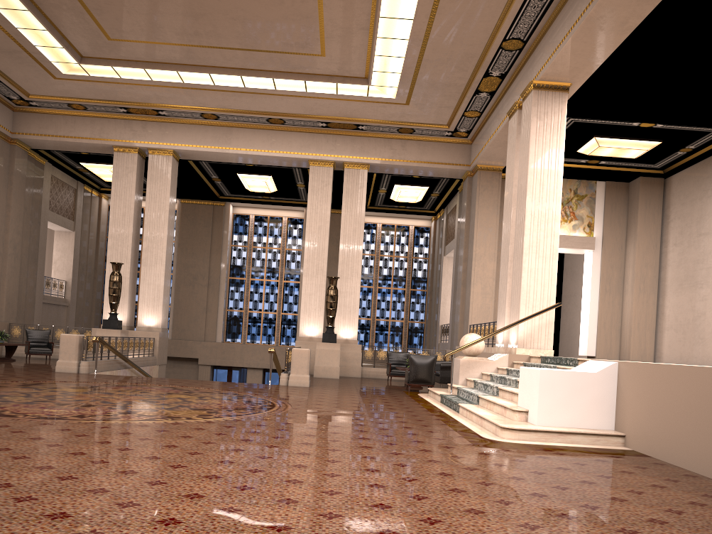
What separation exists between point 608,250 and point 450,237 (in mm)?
5728

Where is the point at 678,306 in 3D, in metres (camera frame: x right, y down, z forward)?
(8.85, 1.08, 17.13)

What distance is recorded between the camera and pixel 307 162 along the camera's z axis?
19.4 meters

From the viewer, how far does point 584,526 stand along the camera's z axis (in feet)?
11.4

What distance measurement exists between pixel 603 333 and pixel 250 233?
14.4m

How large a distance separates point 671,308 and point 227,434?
50.0ft

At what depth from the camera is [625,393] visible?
23.1ft

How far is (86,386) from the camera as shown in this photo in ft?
33.5

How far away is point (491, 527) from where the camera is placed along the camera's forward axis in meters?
3.34

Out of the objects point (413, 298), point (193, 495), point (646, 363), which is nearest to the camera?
point (193, 495)

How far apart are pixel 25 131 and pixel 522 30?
1423cm

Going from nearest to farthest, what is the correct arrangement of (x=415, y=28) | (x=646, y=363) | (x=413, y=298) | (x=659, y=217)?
1. (x=646, y=363)
2. (x=415, y=28)
3. (x=659, y=217)
4. (x=413, y=298)

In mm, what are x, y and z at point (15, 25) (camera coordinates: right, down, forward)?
(-7254, -5118, 14020)

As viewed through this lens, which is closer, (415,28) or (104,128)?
(415,28)

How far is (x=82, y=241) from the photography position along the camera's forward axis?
2408 cm

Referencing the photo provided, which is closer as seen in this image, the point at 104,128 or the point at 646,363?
the point at 646,363

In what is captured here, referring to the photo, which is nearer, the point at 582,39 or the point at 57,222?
the point at 582,39

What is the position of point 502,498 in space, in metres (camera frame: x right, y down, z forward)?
(0.99, 1.55, 4.04)

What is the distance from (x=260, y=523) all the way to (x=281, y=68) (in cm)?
1387

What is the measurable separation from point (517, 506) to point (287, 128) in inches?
646

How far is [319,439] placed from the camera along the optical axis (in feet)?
20.1

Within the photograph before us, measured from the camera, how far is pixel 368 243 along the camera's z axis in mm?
26290

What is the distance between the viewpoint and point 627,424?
22.6 feet
